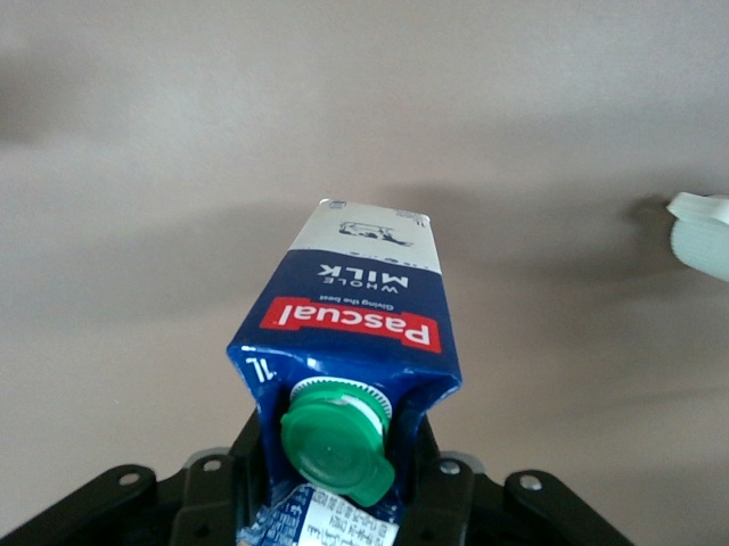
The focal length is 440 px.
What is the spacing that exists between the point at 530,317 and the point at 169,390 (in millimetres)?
420

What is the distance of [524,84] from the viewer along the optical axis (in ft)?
1.33

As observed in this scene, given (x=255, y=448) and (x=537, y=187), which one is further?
(x=537, y=187)

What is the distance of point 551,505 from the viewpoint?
0.325ft

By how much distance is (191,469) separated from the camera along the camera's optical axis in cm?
11.4

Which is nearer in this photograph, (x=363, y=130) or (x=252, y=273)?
(x=363, y=130)

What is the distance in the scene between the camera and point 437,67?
1.312 ft

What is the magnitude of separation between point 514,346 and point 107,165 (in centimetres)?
46.3

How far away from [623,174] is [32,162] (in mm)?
578

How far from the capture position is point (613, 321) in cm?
48.9

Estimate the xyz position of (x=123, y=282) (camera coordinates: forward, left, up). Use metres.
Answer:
(0.466, 0.260, -0.005)

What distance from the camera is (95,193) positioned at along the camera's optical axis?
0.43 meters

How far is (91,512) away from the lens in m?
0.09

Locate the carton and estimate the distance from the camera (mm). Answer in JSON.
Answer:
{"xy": [352, 308], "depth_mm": 142}

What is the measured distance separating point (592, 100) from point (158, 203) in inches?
16.94

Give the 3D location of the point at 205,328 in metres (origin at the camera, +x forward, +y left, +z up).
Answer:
(0.485, 0.179, -0.055)

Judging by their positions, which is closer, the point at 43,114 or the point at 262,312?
the point at 262,312

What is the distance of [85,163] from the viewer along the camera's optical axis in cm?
42.4
